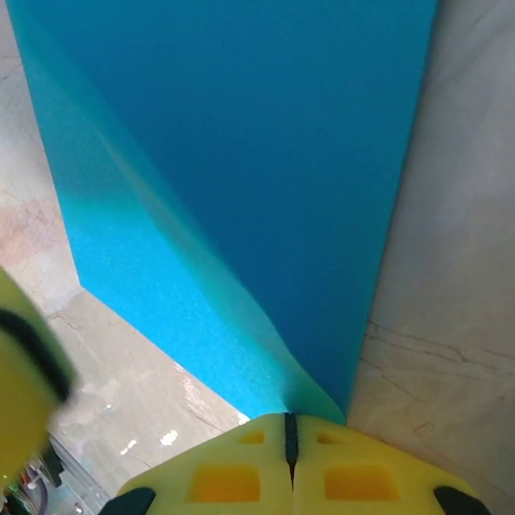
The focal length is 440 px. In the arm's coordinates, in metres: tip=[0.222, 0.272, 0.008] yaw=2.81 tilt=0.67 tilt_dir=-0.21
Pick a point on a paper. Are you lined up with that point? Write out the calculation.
Paper: at (247, 170)
Where the gripper would land if it went straight down: (299, 432)
Error right in the image ≈ -0.010 m
Error up in the image ≈ 0.056 m
Image right, in the arm's axes = (cos(yaw), sin(yaw)) = (cos(2.81), sin(2.81)) = (-0.946, 0.326)
Image up, in the arm's axes = (-sin(yaw), cos(yaw)) = (-0.326, -0.946)
Move = error right × image right + error up × image up = -0.010 × (-0.946, 0.326) + 0.056 × (-0.326, -0.946) = (-0.009, -0.056) m
Target = tip + move = (0.222, 0.272) + (-0.009, -0.056) = (0.213, 0.216) m
Distance to move = √((-0.009)² + (-0.056)²) = 0.057 m
Lined up (within 0.02 m)? 0.057 ≥ 0.02, so no
